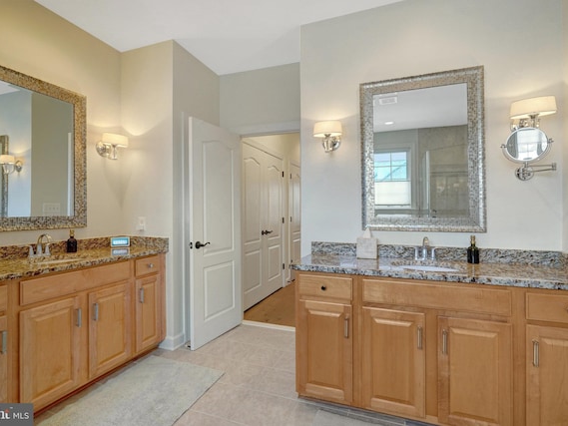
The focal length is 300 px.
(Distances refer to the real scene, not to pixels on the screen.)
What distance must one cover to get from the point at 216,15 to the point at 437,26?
1.69 m

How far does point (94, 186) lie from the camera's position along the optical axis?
2692 mm

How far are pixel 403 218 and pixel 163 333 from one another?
2313 mm

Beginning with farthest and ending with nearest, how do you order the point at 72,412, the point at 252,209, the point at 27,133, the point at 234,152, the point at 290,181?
1. the point at 290,181
2. the point at 252,209
3. the point at 234,152
4. the point at 27,133
5. the point at 72,412

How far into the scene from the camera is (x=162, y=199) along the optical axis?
9.10 ft

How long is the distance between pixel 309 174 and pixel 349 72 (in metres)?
0.85

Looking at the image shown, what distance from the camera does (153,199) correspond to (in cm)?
281

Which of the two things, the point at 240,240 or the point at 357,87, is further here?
the point at 240,240

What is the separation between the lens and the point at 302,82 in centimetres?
246

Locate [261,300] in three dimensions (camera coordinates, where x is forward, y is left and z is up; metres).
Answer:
(4.19, 0.32, -1.24)

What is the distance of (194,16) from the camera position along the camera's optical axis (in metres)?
2.42

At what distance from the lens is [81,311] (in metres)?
2.02

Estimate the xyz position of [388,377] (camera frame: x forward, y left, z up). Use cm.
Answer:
(175, -62, -97)

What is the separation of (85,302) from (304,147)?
1.98 meters

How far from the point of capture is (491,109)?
200cm

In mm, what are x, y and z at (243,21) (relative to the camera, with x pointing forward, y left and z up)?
(2491, 344, 1607)

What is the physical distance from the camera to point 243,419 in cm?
182

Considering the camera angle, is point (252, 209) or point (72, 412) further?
point (252, 209)

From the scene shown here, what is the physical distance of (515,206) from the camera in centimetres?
196

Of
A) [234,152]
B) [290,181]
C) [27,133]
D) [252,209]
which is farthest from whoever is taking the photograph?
[290,181]

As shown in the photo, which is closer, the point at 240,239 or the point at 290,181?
the point at 240,239

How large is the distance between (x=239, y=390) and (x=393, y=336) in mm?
1161

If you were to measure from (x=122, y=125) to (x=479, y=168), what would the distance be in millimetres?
3140
